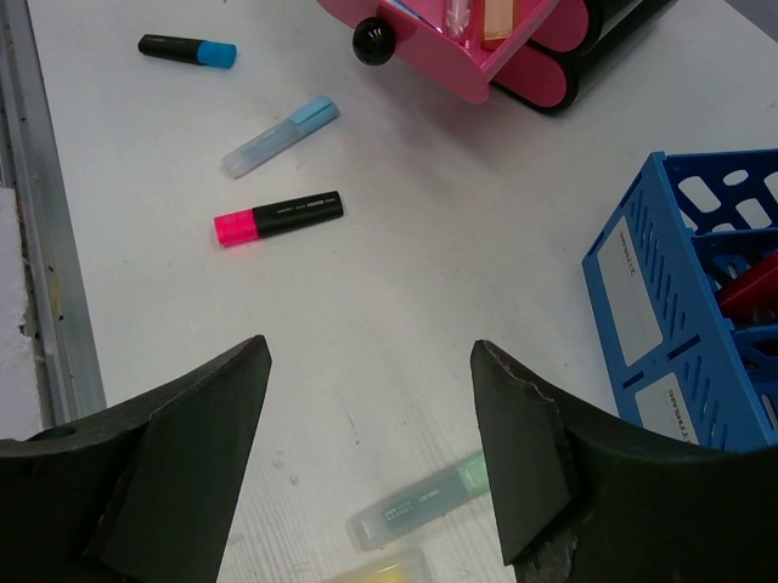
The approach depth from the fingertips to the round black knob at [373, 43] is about 0.25 metres.
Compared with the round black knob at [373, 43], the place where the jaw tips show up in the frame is lower.
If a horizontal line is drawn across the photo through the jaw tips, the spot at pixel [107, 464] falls below it.
